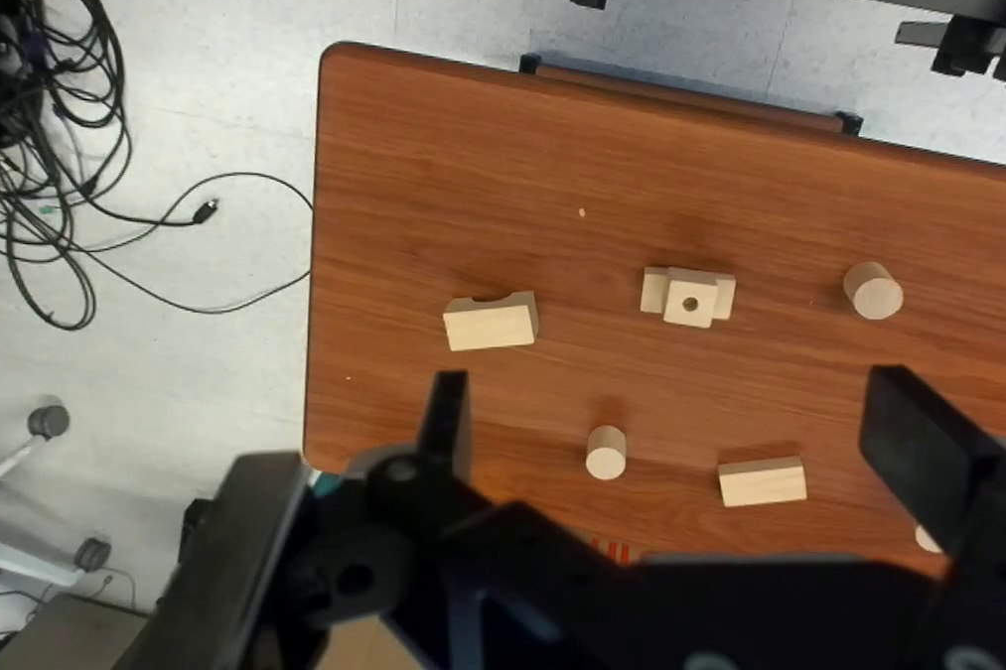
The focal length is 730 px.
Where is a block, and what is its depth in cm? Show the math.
Pixel: (496, 324)
Edges: (445, 327), (537, 316)
Apparent size = sqrt((537 - 445)**2 + (327 - 316)**2) = 93 px
Actual size ~ 6.7 cm
Depth = focal length * actual size / apparent size = 730 * 6.7 / 93 = 52.6 cm
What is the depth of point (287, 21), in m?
1.304
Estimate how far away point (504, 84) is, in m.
0.477
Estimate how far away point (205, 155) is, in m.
1.433
